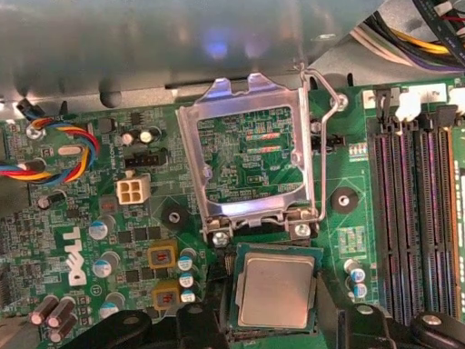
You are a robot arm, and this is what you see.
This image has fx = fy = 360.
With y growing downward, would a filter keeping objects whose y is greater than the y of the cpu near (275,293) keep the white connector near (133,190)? no
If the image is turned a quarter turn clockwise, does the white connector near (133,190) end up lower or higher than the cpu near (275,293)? higher
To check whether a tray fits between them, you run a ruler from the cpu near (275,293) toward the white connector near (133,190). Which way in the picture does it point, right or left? left
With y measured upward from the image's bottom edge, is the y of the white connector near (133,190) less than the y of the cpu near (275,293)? no
